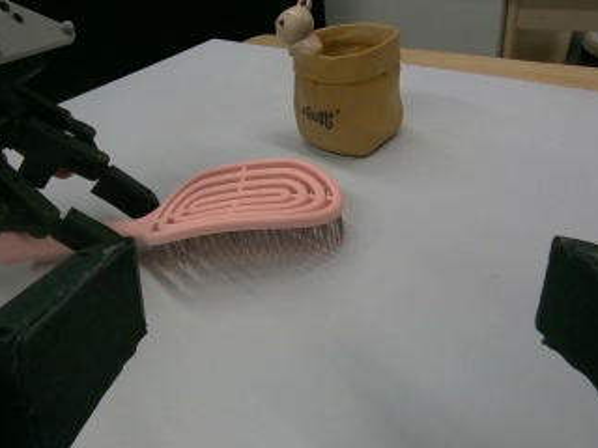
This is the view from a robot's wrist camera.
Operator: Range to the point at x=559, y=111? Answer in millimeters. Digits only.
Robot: 306
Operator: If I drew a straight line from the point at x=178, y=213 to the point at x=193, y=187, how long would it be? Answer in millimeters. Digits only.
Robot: 24
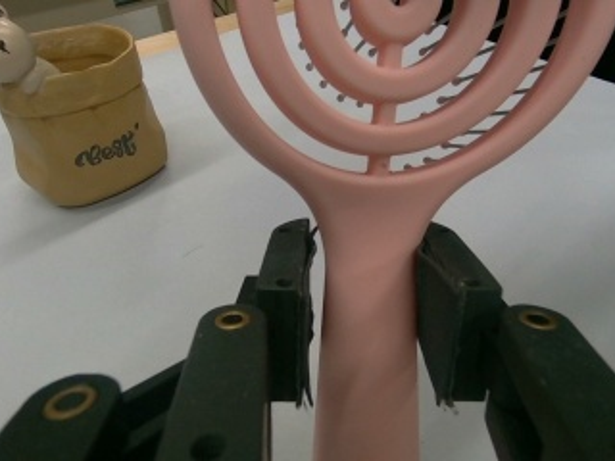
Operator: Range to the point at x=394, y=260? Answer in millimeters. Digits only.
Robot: 81
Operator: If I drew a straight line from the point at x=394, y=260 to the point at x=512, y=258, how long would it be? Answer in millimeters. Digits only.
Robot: 164
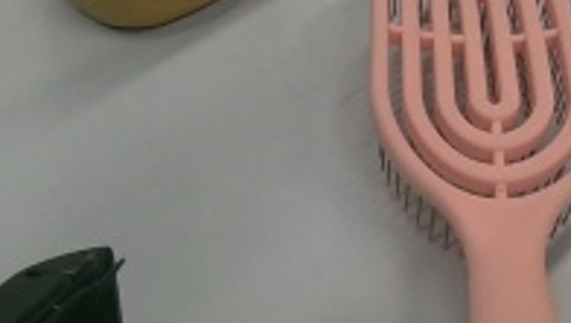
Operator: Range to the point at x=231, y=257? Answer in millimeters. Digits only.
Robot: 187
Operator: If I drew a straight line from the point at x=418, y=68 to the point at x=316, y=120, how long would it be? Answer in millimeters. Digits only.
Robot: 45
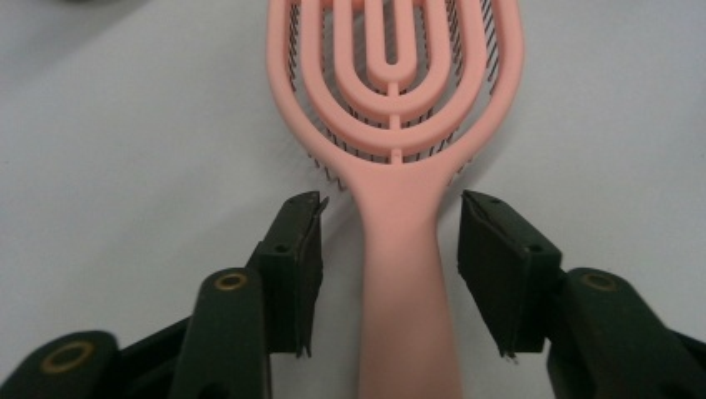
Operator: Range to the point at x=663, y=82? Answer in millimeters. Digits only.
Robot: 145
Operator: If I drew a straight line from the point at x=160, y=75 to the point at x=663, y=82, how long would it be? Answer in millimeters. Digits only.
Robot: 200
